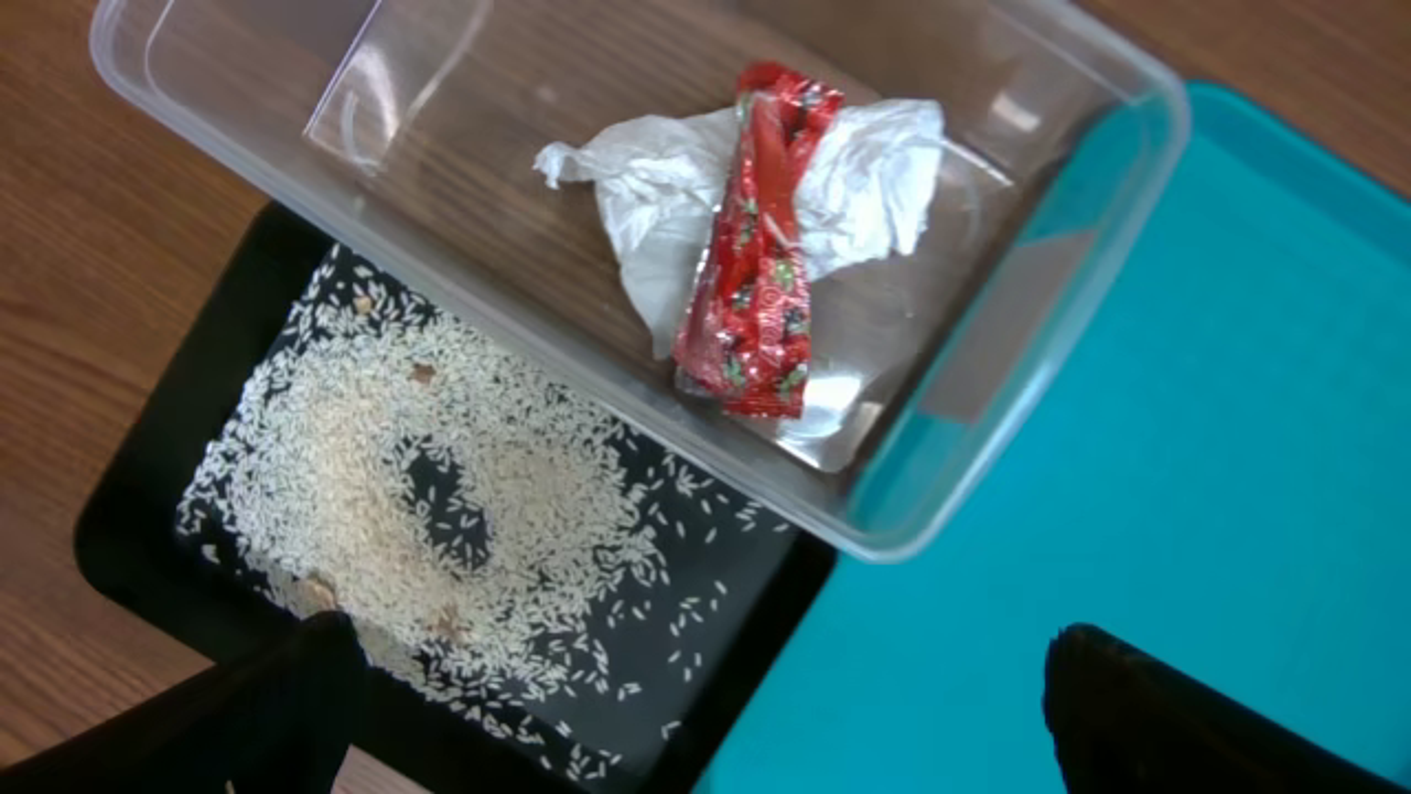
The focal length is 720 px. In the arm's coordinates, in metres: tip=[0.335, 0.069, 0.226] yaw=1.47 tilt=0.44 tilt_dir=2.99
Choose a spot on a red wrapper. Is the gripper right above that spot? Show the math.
Red wrapper: pixel (741, 351)
Going straight down, the gripper lands at: (695, 468)
Offset right in the picture ≈ 0.017 m
Offset up in the picture ≈ 0.050 m
Picture right, in the arm's axes = (cos(yaw), sin(yaw)) = (cos(1.47), sin(1.47)) = (0.101, 0.995)
Picture up, in the arm's axes = (-sin(yaw), cos(yaw)) = (-0.995, 0.101)
Move = offset right × picture right + offset up × picture up = 0.017 × (0.101, 0.995) + 0.050 × (-0.995, 0.101) = (-0.048, 0.022) m
Goal = tip + move = (0.335, 0.069) + (-0.048, 0.022) = (0.287, 0.091) m
Length of the move = √((-0.048)² + 0.022²) = 0.053 m
Lined up (within 0.02 m)? 0.053 ≥ 0.02, so no
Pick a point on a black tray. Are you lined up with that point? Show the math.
Black tray: pixel (139, 570)
Going straight down, the gripper lands at: (695, 468)
Offset right in the picture ≈ -0.237 m
Offset up in the picture ≈ -0.043 m
Picture right, in the arm's axes = (cos(yaw), sin(yaw)) = (cos(1.47), sin(1.47)) = (0.101, 0.995)
Picture up, in the arm's axes = (-sin(yaw), cos(yaw)) = (-0.995, 0.101)
Move = offset right × picture right + offset up × picture up = -0.237 × (0.101, 0.995) + (-0.043) × (-0.995, 0.101) = (0.019, -0.240) m
Goal = tip + move = (0.335, 0.069) + (0.019, -0.240) = (0.354, -0.171) m
Length of the move = √(0.019² + (-0.240)²) = 0.241 m
Lined up (within 0.02 m)? 0.241 ≥ 0.02, so no
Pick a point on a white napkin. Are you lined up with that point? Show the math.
White napkin: pixel (653, 162)
Going straight down, the gripper lands at: (695, 468)
Offset right in the picture ≈ -0.017 m
Offset up in the picture ≈ 0.119 m
Picture right, in the arm's axes = (cos(yaw), sin(yaw)) = (cos(1.47), sin(1.47)) = (0.101, 0.995)
Picture up, in the arm's axes = (-sin(yaw), cos(yaw)) = (-0.995, 0.101)
Move = offset right × picture right + offset up × picture up = -0.017 × (0.101, 0.995) + 0.119 × (-0.995, 0.101) = (-0.120, -0.005) m
Goal = tip + move = (0.335, 0.069) + (-0.120, -0.005) = (0.215, 0.064) m
Length of the move = √((-0.120)² + (-0.005)²) = 0.120 m
Lined up (within 0.02 m)? 0.120 ≥ 0.02, so no
